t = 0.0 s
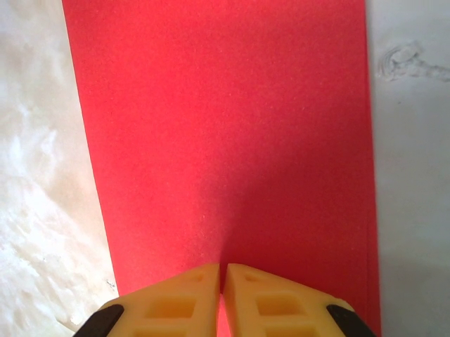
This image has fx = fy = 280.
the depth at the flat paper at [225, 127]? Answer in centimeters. 7.8 cm
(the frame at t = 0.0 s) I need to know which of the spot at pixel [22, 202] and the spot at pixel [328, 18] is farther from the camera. The spot at pixel [22, 202]
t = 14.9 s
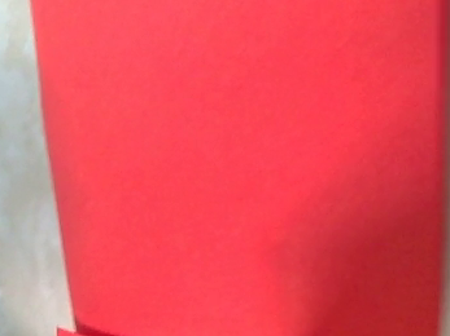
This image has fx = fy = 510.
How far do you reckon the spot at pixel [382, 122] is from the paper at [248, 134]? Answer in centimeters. 2.5 cm
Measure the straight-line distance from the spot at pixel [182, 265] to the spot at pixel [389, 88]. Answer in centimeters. 5.6 cm
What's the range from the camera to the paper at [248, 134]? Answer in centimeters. 8.9 cm
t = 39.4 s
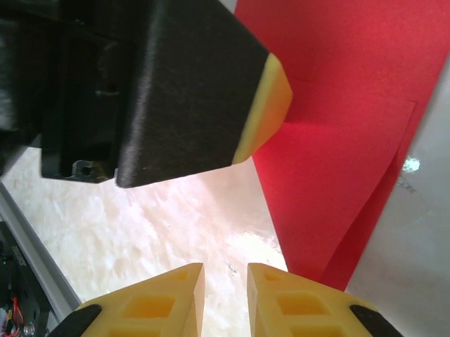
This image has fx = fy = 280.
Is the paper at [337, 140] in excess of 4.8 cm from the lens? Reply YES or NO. YES
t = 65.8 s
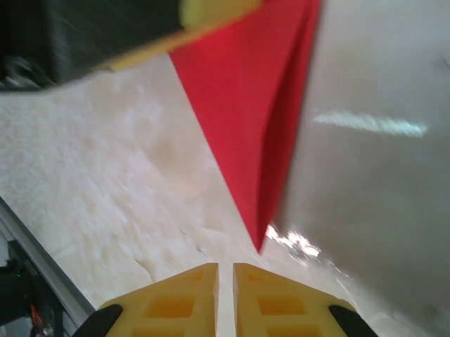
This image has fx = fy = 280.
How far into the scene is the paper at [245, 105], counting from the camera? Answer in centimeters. 11.4 cm
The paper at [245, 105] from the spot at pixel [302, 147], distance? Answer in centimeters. 3.0 cm
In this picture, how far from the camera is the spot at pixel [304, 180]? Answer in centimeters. 10.3 cm
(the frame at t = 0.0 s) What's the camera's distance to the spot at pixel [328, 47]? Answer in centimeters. 6.2 cm
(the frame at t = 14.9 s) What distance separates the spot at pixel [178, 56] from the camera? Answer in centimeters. 10.0 cm
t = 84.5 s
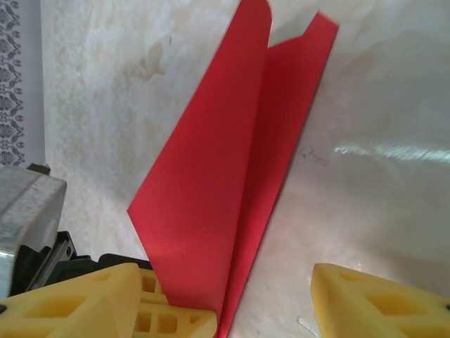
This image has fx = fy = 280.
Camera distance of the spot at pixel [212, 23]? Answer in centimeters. 16.3 cm
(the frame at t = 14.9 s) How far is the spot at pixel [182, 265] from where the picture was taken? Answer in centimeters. 10.4 cm
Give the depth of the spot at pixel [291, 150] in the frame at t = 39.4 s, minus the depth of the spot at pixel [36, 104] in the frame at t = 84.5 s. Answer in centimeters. -48.3 cm
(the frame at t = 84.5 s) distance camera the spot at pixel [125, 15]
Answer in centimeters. 25.4 cm
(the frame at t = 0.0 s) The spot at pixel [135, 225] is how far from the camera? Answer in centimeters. 10.5 cm
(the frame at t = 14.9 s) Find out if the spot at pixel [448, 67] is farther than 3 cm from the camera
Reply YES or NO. YES
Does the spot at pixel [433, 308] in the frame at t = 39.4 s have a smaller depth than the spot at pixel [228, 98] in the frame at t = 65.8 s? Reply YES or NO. YES
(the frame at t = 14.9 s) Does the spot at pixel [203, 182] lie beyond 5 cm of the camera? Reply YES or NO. YES
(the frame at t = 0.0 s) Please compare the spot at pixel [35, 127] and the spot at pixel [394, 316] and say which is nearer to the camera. The spot at pixel [394, 316]
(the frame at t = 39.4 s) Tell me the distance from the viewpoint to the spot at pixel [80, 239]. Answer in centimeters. 24.6 cm
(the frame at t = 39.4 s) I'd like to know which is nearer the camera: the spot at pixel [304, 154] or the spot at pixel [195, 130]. The spot at pixel [195, 130]
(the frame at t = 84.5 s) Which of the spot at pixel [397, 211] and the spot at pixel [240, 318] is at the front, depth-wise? The spot at pixel [397, 211]
